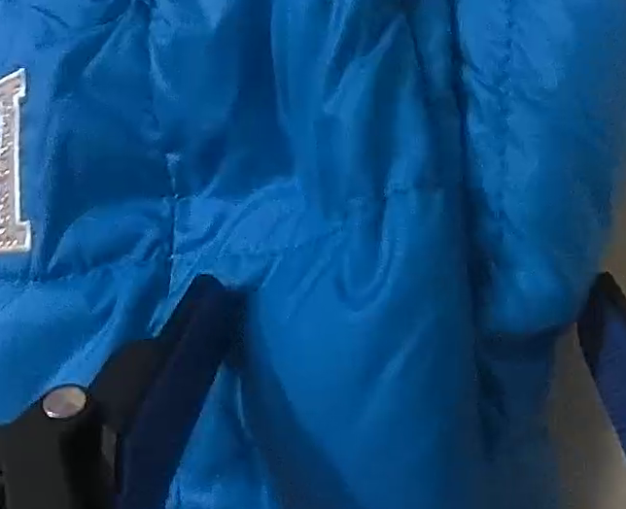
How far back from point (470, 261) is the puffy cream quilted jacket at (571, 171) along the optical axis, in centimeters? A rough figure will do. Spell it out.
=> No puffy cream quilted jacket in this image
Point to a bright blue quilted puffer jacket.
=> (248, 102)
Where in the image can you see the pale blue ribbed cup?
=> Not visible
Is point (332, 281) more distant from the camera than 7 centimetres?
=> Yes
